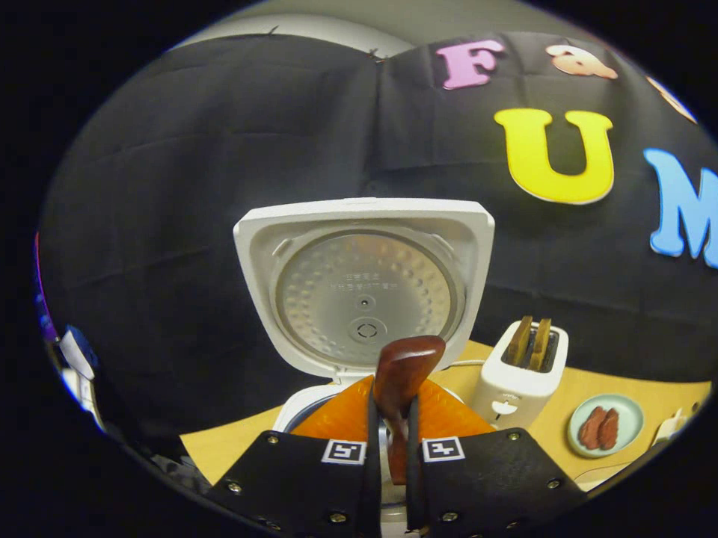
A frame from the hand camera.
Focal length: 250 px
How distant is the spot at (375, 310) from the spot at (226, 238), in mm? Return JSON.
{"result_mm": 726}
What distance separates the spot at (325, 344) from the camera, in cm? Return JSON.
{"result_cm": 24.3}
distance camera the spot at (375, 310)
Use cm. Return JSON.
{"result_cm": 22.2}
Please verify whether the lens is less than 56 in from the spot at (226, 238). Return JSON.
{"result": true}
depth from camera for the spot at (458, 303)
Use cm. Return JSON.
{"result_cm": 21.4}
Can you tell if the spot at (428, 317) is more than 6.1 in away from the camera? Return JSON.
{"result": true}
